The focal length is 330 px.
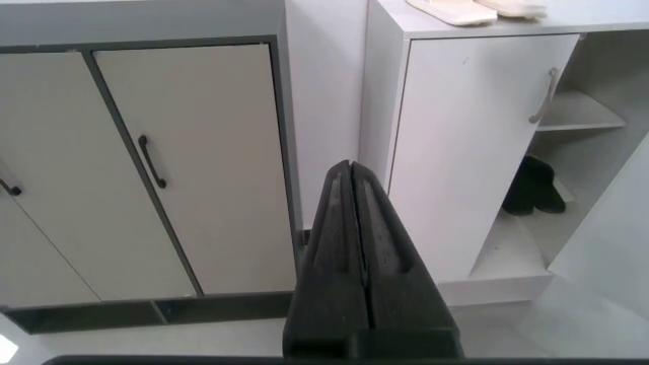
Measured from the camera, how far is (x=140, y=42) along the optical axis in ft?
1.466

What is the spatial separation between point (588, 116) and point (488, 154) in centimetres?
26.0

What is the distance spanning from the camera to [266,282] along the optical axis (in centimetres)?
81.4

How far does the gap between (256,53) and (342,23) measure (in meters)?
0.340

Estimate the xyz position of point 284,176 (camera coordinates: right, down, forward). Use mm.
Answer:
(-71, -20, 610)

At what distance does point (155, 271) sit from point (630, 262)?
3.521ft

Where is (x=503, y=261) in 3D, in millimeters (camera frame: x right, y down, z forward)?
(495, 201, 898)

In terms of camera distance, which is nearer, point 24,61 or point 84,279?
point 24,61

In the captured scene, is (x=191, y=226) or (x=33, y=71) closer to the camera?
(x=33, y=71)

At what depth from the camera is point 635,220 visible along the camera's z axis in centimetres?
68.4

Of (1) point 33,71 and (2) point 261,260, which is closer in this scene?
(1) point 33,71

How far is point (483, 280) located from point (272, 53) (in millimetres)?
771

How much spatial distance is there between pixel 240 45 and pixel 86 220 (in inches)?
18.42

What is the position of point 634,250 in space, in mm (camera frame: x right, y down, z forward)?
(682, 138, 714)

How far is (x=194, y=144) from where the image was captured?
0.550 m

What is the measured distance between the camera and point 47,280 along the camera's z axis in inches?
29.22

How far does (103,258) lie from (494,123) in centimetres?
82.6

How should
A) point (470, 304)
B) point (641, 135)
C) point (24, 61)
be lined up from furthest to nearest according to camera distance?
point (470, 304) → point (641, 135) → point (24, 61)

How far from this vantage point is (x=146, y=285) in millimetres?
783

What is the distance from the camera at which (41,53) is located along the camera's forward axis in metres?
0.440

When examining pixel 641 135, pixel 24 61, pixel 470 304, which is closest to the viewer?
pixel 24 61

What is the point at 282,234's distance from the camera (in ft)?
2.322

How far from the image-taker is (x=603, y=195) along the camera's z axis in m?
0.703
